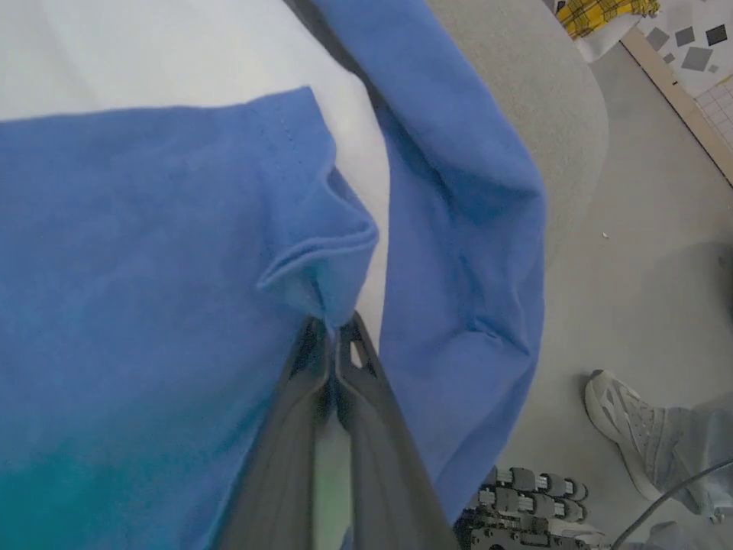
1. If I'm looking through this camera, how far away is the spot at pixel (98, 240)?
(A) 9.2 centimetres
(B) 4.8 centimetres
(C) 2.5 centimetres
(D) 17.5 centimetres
(A)
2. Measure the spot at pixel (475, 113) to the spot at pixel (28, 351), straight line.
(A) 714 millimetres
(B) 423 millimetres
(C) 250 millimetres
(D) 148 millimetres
(D)
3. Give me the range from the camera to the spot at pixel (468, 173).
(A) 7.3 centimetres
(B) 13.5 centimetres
(B)
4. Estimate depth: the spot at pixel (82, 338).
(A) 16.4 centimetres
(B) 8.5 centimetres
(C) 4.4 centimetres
(B)
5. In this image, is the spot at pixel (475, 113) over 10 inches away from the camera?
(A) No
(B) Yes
(A)
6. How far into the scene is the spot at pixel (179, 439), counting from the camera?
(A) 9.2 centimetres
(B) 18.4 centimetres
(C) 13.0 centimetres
(A)
